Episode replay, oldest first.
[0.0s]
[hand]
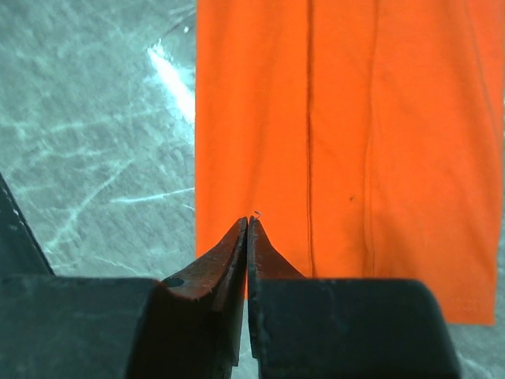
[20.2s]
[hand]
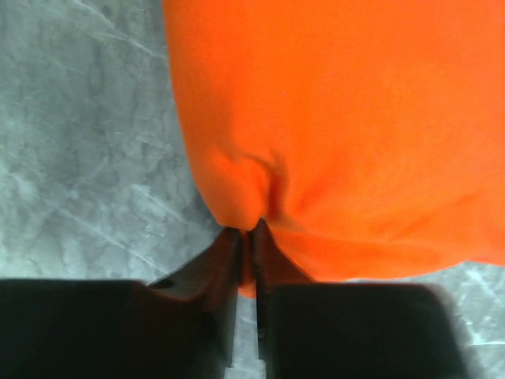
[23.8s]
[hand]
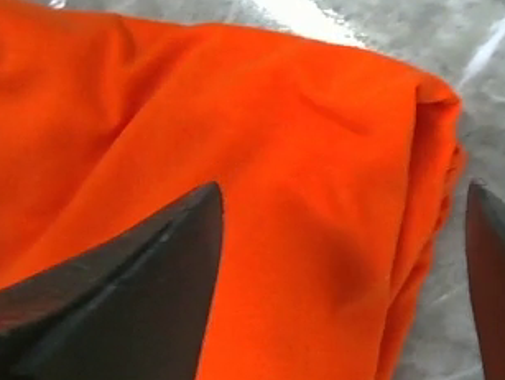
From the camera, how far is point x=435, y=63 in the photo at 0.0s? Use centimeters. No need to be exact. 22 cm
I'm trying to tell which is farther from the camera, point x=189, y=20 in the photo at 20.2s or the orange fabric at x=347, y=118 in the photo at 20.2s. The orange fabric at x=347, y=118 in the photo at 20.2s
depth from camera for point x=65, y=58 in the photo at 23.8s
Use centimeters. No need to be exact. 24 cm
